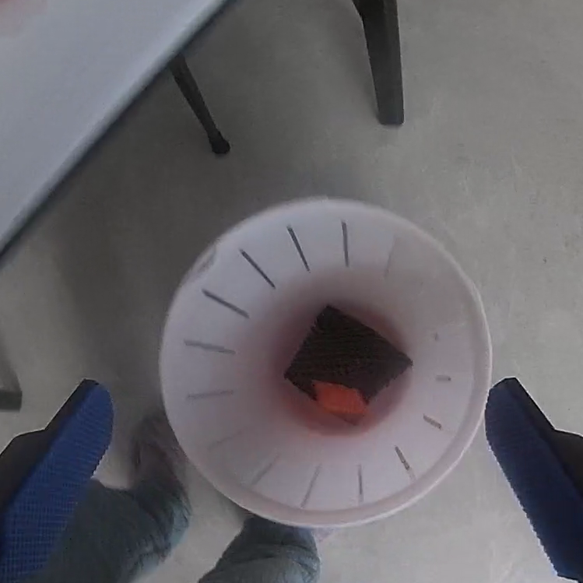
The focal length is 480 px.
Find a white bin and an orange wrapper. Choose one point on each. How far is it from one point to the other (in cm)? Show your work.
White bin: at (222, 277), depth ≈ 40.1 cm
Orange wrapper: at (342, 402), depth ≈ 53.6 cm
Gap across the image ≈ 19.0 cm
Depth gap = 53.6 - 40.1 = 13.5 cm
Distance = sqrt(gap across the image^2 + depth gap^2) = sqrt(19.0^2 + 13.5^2) = 23.3 cm
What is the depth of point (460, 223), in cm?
87.5
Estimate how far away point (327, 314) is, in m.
0.557
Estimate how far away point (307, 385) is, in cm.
54.7
